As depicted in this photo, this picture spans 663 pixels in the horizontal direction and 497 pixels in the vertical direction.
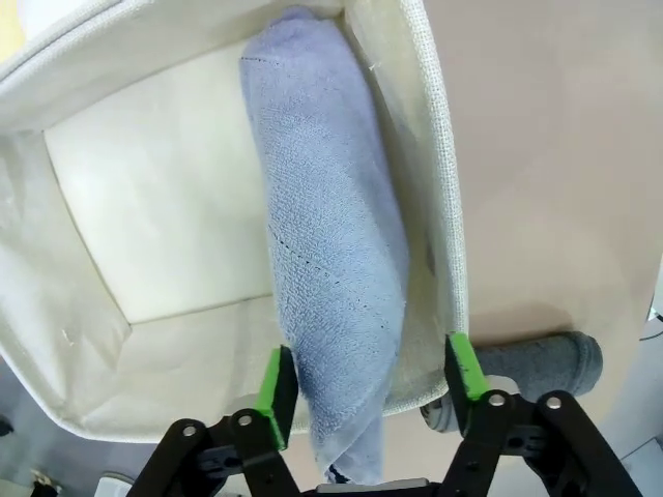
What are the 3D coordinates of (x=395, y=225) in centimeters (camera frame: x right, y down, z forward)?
(3.2, -1.4, 18.2)

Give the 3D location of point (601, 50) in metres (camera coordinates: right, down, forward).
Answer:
(0.232, -0.173, 0.224)

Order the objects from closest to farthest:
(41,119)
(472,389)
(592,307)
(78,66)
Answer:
(472,389)
(78,66)
(41,119)
(592,307)

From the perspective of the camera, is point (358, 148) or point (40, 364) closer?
point (358, 148)

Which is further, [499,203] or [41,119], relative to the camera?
[499,203]

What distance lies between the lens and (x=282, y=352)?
0.14 m

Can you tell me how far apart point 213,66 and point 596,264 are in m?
0.40

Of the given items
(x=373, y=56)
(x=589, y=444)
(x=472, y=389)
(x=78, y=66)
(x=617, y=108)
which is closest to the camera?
(x=589, y=444)

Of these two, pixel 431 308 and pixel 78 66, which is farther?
pixel 431 308

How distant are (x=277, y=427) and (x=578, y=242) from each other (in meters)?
0.34

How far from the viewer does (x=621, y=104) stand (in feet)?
0.81

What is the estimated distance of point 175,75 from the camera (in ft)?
0.75

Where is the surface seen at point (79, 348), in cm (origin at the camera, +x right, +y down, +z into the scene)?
(-19.8, 7.6, 24.5)

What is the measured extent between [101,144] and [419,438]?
472mm

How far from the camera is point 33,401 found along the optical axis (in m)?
1.74

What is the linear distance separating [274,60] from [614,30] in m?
0.29

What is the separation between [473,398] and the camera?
99 mm

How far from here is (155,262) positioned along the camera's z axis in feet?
0.97

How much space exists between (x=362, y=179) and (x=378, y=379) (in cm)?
9.2

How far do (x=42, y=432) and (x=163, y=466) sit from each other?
2.99m

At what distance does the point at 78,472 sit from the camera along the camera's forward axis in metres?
2.14

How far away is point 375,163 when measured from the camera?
0.19m

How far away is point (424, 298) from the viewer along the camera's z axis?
213 mm
